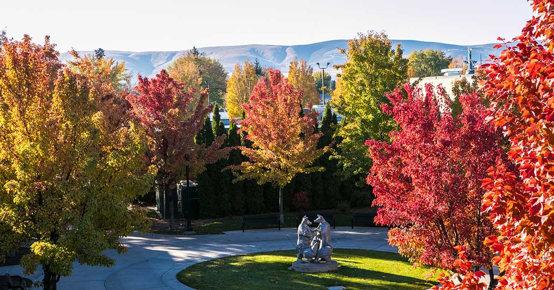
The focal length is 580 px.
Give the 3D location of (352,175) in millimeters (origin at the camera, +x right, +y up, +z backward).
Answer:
(4353, -1781, -33906)

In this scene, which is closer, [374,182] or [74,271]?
[374,182]

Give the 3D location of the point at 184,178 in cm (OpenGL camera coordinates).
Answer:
(-475, -172, -3000)

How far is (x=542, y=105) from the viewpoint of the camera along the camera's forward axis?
538 cm

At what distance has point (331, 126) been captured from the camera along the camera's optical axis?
32.2 metres

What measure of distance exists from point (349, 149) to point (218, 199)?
8.09m

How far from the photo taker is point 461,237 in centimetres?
1377

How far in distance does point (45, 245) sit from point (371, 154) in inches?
327

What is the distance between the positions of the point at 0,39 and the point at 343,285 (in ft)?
42.1

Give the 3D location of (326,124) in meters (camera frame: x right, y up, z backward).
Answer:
(3.12, 1.26, -36.69)

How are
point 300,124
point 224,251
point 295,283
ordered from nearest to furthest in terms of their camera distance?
point 295,283
point 224,251
point 300,124

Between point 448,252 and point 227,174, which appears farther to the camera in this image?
point 227,174

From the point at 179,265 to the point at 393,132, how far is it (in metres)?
10.4

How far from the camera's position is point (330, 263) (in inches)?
790

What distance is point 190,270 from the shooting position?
67.8ft

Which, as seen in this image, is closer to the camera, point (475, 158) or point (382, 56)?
point (475, 158)

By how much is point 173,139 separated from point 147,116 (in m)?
1.65

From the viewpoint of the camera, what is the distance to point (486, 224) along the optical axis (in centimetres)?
1359

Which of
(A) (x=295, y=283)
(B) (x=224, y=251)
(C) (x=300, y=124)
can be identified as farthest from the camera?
(C) (x=300, y=124)

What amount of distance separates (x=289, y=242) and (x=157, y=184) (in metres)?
7.62

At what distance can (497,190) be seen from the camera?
5406mm

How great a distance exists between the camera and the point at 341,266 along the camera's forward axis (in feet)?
67.3

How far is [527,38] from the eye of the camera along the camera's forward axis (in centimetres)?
577
